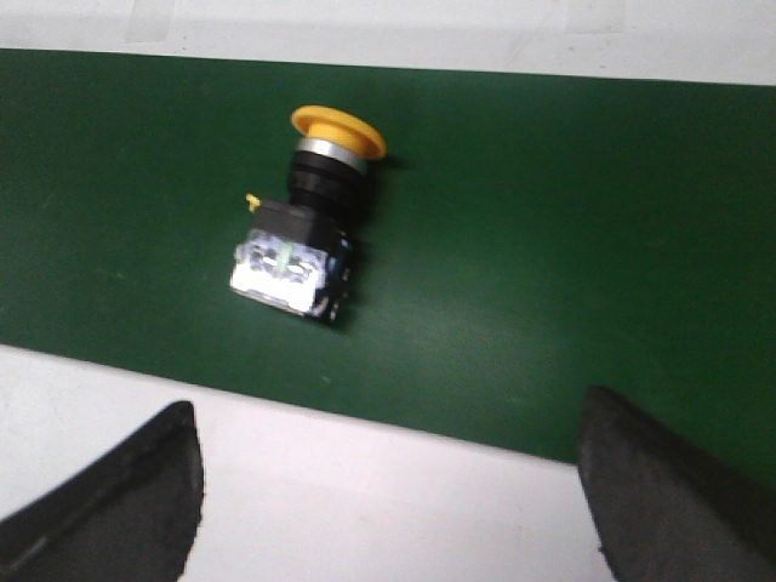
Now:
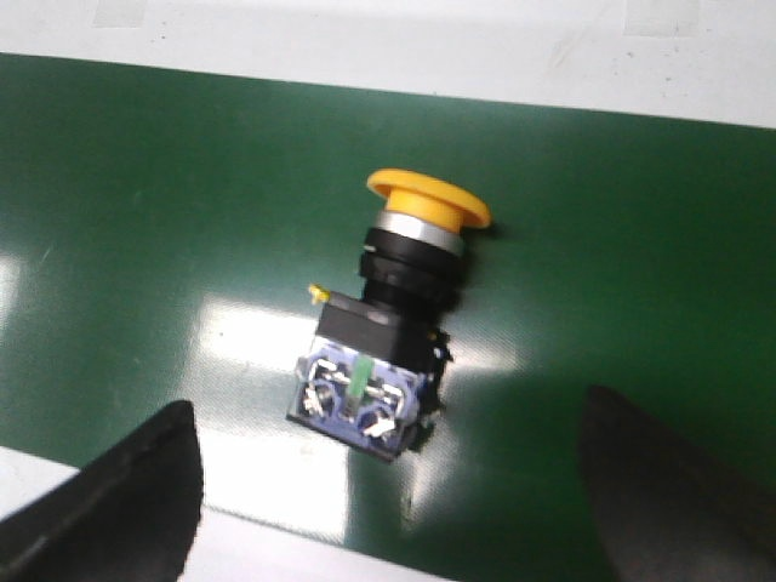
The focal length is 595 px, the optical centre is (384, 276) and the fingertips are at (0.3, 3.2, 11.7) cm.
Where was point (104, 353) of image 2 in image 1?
[93, 271]
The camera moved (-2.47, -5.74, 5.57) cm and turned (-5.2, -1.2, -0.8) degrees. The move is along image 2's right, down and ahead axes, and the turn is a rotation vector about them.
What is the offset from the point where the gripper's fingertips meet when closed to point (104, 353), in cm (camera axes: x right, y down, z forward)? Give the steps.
In image 1: (93, 271)
Lens distortion: small
Corrected for the turn = (93, 271) rotated by (5.2, 1.2, 0.8) degrees = (107, 213)
Disparity in y = 213 − 353 = -140 px
Pixels from centre = 213 − 276 = -63 px
Depth = (focal length × move down − pixels from centre × move ahead) / disparity = (595 × (-5.74) − (-63) × 5.57) / (-140) = (-3415.3 − (-350.91)) / (-140) = -3064.39 / (-140) = 21.9 cm
Right of the camera = (x − centre x) × depth / focal length = (104 − 384) × 21.9 / 595 = -10.3 cm
Down from the camera = (y − centre y) × depth / focal length = (353 − 276) × 21.9 / 595 = 2.8 cm
Offset = (right, down, depth) − fingertips = (-10.3, 2.8, 21.9) − (0.3, 3.2, 11.7) = (-10.6, -0.4, 10.2) cm
Is that point where the fingertips would close? no
